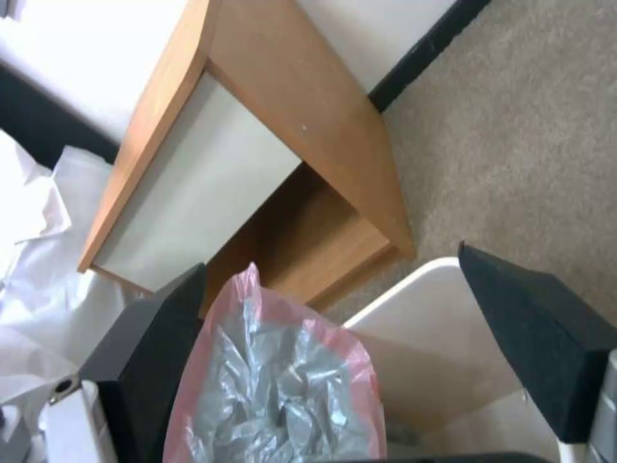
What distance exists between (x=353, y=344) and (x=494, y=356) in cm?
16.4

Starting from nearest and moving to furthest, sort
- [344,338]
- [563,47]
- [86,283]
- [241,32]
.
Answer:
[344,338]
[241,32]
[563,47]
[86,283]

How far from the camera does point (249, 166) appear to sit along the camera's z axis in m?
0.410

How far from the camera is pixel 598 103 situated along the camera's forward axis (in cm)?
43.3

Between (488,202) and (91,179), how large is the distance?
2.556 feet

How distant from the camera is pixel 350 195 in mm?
460

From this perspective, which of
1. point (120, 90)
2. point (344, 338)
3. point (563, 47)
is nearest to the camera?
point (344, 338)

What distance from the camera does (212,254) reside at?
1.680 ft

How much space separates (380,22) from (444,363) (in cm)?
52.2

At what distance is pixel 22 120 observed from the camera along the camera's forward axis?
64.3 centimetres

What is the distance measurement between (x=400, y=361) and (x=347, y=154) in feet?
0.877

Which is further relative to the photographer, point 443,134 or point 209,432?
point 443,134

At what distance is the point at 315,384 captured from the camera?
0.944ft

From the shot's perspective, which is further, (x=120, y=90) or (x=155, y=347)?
(x=120, y=90)

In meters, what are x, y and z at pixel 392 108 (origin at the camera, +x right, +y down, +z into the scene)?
(0.195, -0.216, 0.727)

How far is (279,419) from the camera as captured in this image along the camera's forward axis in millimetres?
293

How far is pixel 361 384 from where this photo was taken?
0.843ft

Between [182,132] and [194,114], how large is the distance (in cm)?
2.7

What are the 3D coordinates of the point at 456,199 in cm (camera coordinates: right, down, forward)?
(25.7, -4.2, 54.2)

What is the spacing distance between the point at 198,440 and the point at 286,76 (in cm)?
35.3

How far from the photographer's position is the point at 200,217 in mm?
459

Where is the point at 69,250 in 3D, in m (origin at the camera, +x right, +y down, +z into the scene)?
(-0.443, 0.026, 0.575)

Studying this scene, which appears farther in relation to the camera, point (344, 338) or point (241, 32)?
point (241, 32)
